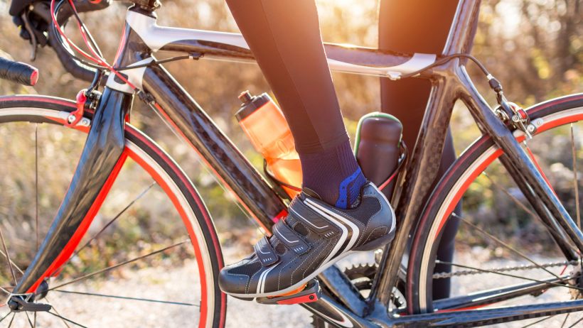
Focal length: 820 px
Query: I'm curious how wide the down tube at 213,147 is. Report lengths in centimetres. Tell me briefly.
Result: Something like 5 cm.
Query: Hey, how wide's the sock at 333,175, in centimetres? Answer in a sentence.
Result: It measures about 8 cm.
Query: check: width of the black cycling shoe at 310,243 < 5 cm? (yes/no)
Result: No.
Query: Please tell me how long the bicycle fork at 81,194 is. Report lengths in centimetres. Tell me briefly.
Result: 38 cm end to end.
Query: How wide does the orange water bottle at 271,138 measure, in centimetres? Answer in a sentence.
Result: That'd be about 6 cm.
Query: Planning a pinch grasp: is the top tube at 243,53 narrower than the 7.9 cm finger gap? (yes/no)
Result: Yes.
